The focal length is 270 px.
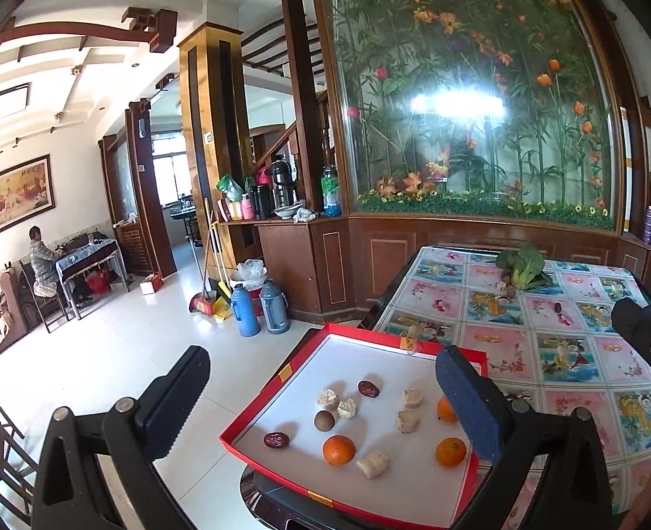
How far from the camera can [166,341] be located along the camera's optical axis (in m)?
1.696

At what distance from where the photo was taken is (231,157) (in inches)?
74.38

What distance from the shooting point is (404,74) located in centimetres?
115.9

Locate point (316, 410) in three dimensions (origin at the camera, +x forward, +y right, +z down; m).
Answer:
(0.288, -0.010, 0.173)

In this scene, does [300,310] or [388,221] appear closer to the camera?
[388,221]

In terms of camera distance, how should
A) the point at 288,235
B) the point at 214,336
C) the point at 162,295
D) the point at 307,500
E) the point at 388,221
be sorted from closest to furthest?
the point at 307,500 → the point at 388,221 → the point at 288,235 → the point at 214,336 → the point at 162,295

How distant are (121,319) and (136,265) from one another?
1.460 m

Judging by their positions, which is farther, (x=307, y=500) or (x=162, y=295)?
(x=162, y=295)

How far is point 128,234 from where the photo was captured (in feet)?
10.175

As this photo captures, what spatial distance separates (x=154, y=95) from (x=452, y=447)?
3.557 meters

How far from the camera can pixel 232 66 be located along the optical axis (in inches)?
66.42

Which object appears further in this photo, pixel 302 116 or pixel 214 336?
pixel 214 336

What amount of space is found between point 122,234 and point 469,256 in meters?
4.303

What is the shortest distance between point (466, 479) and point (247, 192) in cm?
178.3

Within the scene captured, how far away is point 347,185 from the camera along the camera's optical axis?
4.975ft

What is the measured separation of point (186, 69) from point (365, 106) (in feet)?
5.218

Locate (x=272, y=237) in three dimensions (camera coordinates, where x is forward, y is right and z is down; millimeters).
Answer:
(1671, -331, -172)

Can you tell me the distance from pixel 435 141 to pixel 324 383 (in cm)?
136.2

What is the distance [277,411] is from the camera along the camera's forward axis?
0.289m

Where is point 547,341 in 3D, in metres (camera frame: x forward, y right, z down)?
(0.329, 0.382, 0.128)

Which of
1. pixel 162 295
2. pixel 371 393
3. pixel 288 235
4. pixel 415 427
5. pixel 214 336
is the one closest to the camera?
pixel 415 427

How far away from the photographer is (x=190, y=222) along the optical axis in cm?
405.8

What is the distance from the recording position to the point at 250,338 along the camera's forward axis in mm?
1686
